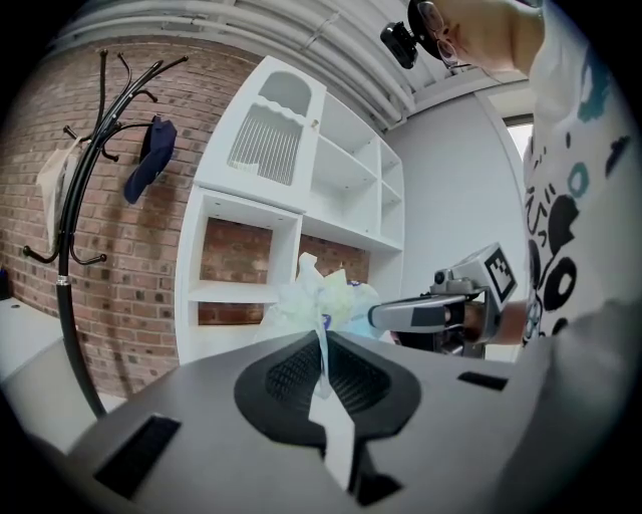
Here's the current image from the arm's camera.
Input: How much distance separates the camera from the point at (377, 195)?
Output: 0.701 metres
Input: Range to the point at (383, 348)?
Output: 0.075 metres
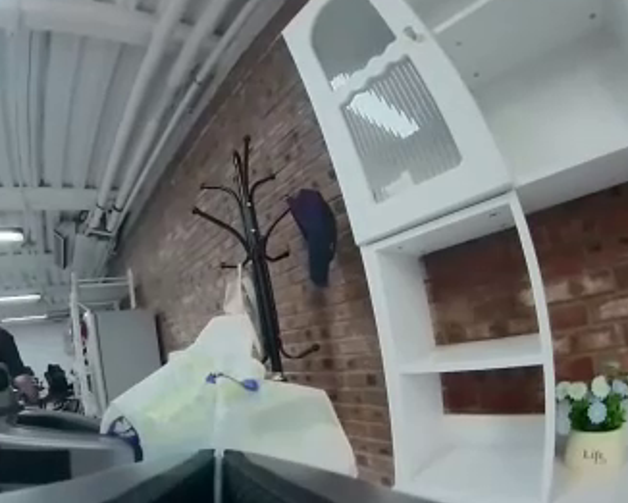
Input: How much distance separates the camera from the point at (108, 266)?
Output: 3.465 metres
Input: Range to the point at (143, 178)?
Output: 2.030 metres
